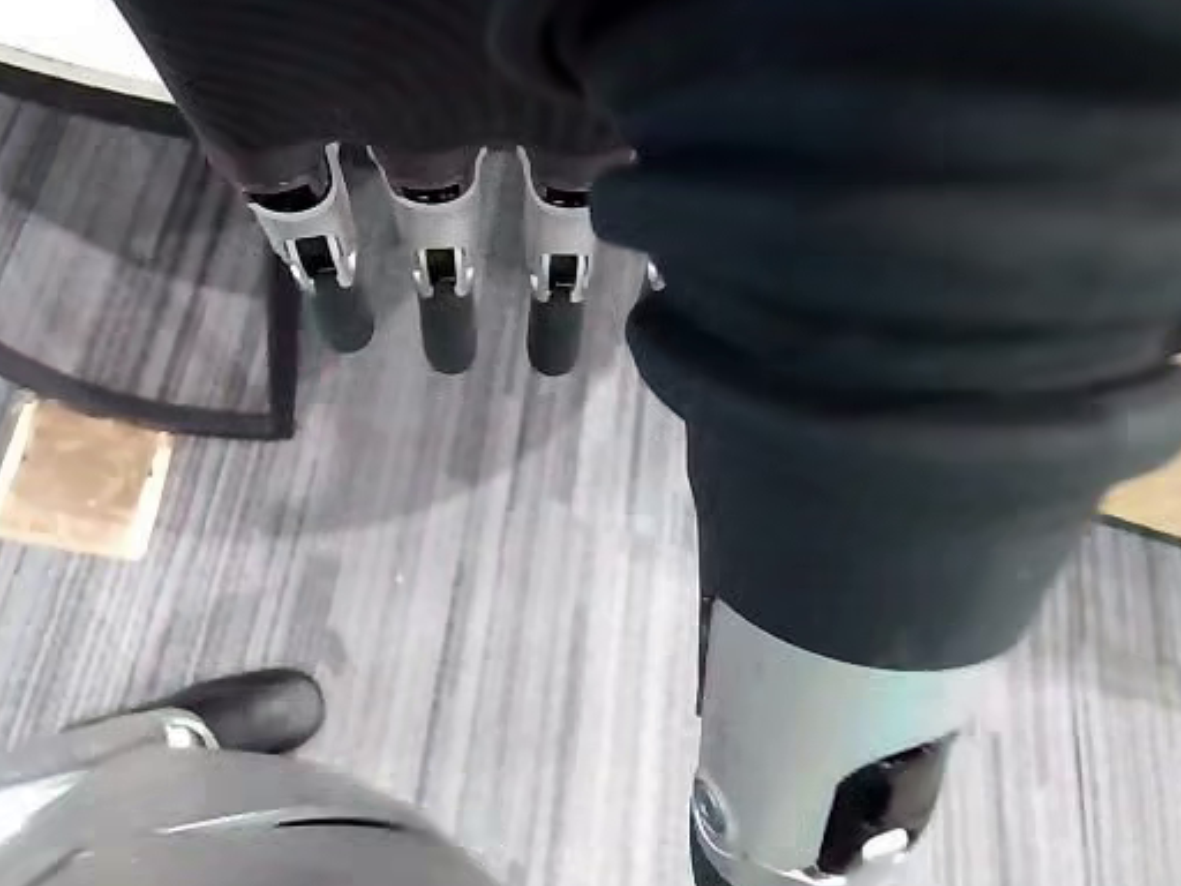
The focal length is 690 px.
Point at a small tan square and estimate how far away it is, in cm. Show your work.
Location: (81, 478)
Endpoints: (61, 547), (96, 418)
Span in pixels = √((96 - 61)² + (547 - 418)²) = 134 px
Physical span ≈ 9.3 cm
Depth = focal length × physical span / span in pixels = 690 × 9.3 / 134 = 47.9 cm
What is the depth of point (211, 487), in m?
0.499
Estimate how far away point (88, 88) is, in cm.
24.5
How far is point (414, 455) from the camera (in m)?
0.543
